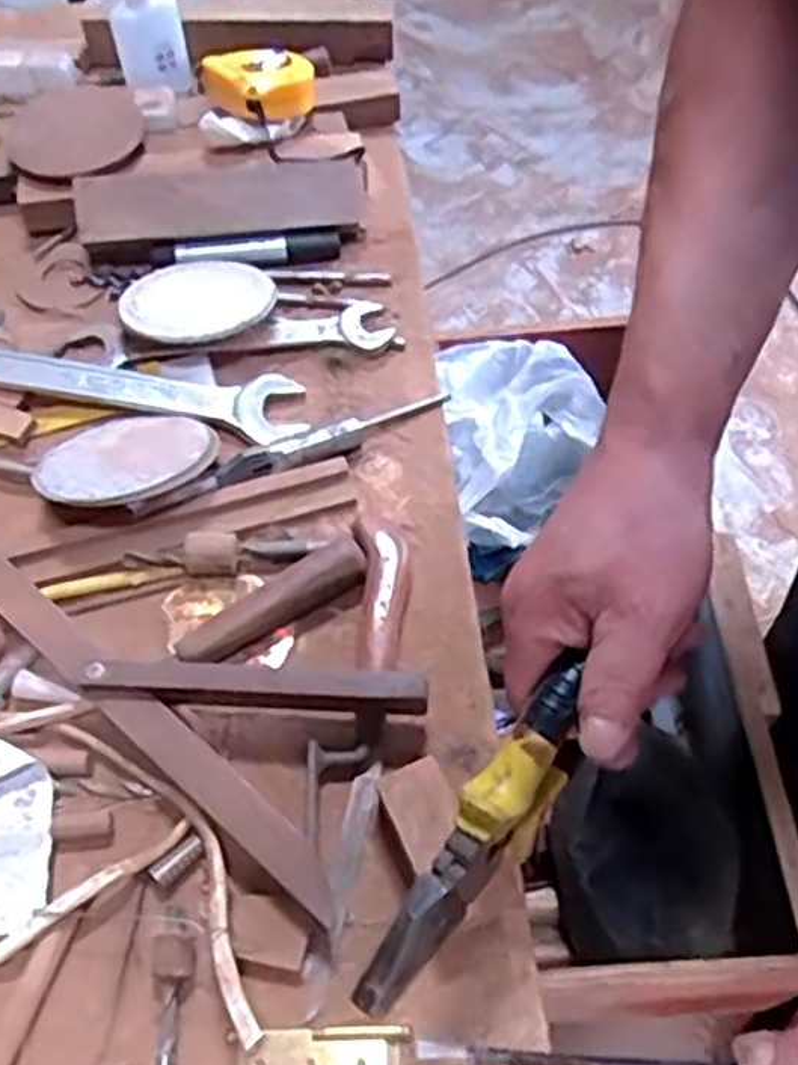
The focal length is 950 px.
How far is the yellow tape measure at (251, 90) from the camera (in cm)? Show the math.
Opposite edges: (201, 85), (315, 85)
Physical span: about 8.1 cm
Apparent span = 315 - 201 = 114 px
Distance from the camera = focal length * physical span / apparent span = 950 * 8.1 / 114 = 67.5 cm
